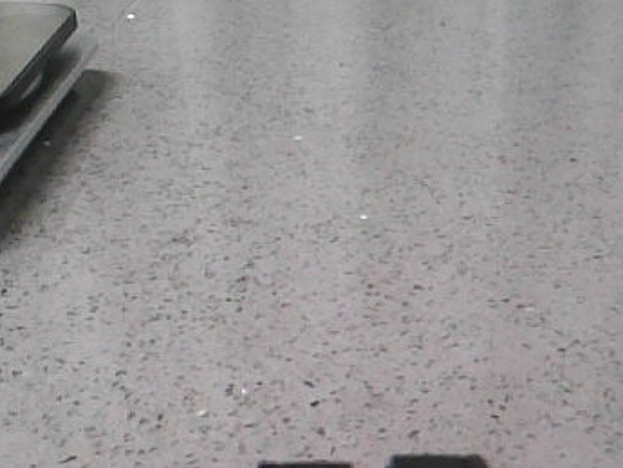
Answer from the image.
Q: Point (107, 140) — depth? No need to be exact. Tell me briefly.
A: Roughly 40 centimetres from the viewpoint.
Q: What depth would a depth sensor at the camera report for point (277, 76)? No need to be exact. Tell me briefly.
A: About 47 centimetres.
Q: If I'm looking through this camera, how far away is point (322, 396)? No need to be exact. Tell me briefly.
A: Approximately 24 centimetres.
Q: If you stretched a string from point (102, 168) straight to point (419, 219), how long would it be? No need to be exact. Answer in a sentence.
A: I get 13 centimetres.
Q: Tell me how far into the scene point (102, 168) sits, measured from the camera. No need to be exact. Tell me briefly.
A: About 37 centimetres.
